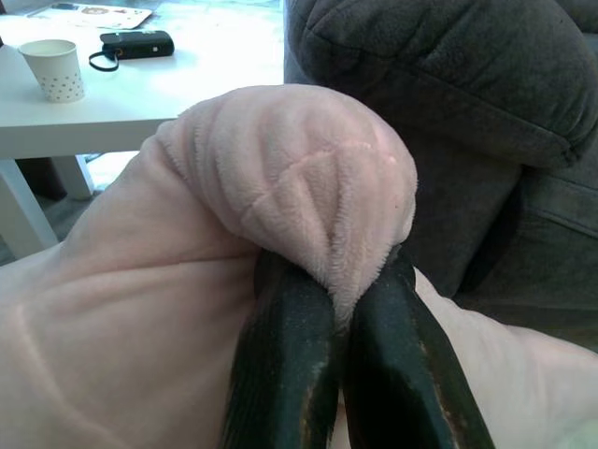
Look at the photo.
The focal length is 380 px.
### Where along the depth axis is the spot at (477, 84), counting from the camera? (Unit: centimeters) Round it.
25 cm

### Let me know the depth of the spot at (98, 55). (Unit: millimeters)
642 mm

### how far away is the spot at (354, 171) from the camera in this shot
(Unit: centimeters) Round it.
7 cm

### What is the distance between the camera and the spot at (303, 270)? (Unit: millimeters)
67 mm

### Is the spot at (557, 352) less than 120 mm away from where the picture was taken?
no

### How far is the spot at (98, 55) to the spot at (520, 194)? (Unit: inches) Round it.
27 in

